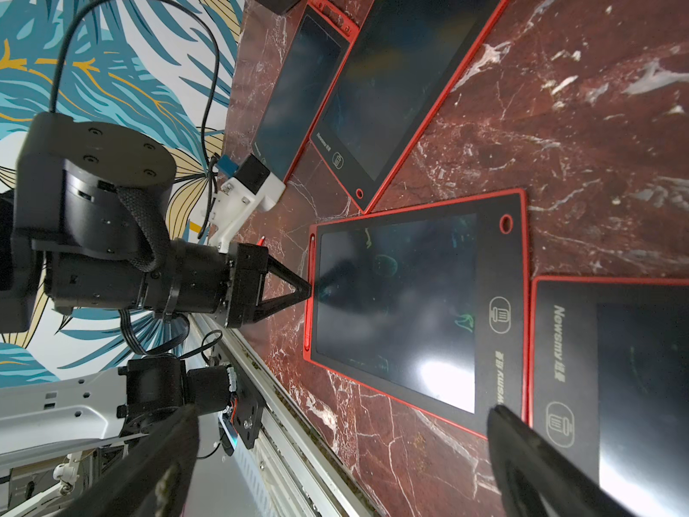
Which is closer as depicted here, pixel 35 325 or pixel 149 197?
pixel 149 197

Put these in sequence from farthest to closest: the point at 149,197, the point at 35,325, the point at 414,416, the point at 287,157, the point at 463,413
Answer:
the point at 35,325 > the point at 287,157 > the point at 414,416 > the point at 463,413 > the point at 149,197

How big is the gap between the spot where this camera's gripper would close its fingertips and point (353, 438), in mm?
204

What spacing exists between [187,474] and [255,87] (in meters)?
0.547

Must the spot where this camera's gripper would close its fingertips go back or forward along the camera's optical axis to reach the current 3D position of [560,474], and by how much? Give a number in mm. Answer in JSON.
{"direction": "back", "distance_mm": 29}

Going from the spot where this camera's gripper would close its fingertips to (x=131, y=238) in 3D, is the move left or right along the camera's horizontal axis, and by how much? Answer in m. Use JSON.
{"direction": "left", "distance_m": 0.131}

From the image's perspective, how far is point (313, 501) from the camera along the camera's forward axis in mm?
301

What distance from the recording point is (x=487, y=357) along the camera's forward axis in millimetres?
184

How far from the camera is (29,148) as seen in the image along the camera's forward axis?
0.140 m

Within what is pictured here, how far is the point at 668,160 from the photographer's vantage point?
0.442ft

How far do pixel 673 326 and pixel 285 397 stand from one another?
0.348 meters

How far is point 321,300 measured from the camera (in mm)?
313

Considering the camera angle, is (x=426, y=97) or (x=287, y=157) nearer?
(x=426, y=97)

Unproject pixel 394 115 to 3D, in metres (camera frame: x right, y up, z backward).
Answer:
(0.044, 0.118, -0.257)

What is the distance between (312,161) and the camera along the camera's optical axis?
35.4 cm

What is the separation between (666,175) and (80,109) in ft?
2.470

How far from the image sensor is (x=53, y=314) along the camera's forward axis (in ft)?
1.776

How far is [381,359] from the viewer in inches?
9.72

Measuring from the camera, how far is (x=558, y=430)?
155 millimetres

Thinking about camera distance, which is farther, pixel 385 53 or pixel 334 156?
pixel 334 156

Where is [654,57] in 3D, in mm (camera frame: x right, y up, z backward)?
(149, 89, -140)

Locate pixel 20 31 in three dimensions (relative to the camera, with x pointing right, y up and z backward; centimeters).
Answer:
(-51.2, 33.5, -44.5)

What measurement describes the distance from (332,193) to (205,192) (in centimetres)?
46.8

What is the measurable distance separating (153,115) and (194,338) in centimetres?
44.2

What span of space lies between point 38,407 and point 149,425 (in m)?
0.107

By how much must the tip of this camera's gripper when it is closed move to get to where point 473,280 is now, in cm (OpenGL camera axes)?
(8.6, 3.6, -9.8)

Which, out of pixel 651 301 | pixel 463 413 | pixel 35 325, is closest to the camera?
pixel 651 301
